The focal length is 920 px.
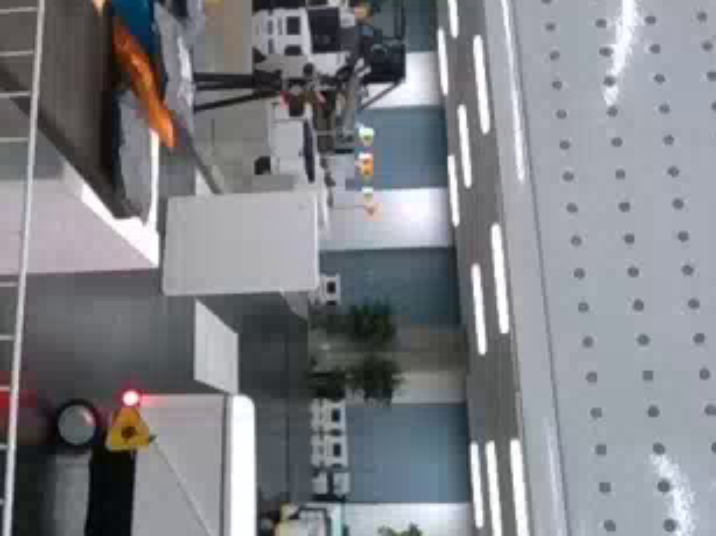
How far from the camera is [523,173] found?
0.468m

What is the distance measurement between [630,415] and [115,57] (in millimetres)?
1342

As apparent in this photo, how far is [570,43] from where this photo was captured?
0.480 meters

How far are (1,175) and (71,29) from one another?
0.493m

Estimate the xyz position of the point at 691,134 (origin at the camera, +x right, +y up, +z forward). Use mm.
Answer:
(162, 67, 471)

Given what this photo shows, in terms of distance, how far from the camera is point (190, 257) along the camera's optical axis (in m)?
4.990

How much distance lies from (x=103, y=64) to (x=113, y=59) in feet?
0.150

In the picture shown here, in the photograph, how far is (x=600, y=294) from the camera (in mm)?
457

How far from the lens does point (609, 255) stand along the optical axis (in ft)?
1.511

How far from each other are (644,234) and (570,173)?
4.5 cm

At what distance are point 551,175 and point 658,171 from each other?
5.1 cm

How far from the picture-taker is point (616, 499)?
43.9 cm

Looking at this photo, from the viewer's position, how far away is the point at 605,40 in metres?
0.480

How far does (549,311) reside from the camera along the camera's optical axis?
0.455m

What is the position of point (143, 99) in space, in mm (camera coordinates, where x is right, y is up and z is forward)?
(-389, 307, 1620)

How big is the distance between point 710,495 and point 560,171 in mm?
159

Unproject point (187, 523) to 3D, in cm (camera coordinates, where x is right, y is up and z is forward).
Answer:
(-58.9, -87.4, 322.0)

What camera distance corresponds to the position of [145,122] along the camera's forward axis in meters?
1.677
